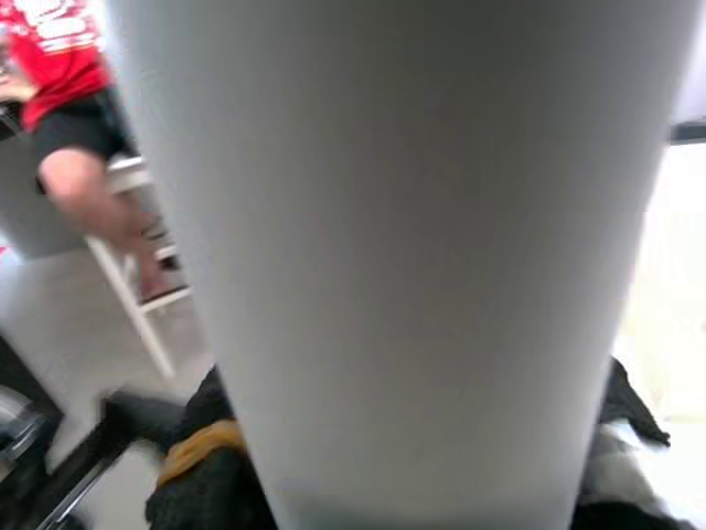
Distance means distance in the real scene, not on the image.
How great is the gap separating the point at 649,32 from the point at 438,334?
0.034 metres

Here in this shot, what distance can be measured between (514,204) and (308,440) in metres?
0.041

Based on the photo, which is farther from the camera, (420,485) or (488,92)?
(420,485)

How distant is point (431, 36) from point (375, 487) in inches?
2.20

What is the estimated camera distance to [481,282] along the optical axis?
0.046 meters

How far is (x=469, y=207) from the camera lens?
43mm

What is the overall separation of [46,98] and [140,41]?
1.160m

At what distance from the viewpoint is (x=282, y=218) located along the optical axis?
0.151 ft

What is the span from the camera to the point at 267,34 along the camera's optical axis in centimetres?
3.8

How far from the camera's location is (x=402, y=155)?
4.1 centimetres

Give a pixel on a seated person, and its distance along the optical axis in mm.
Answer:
[55, 67], 942 mm

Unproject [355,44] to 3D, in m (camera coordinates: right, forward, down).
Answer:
(0.000, 0.038, -0.018)

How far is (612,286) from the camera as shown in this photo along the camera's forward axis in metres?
0.052

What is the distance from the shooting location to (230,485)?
0.215ft

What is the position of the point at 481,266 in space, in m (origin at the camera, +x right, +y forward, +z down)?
(0.013, 0.045, 0.001)

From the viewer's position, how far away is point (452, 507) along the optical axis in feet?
0.203
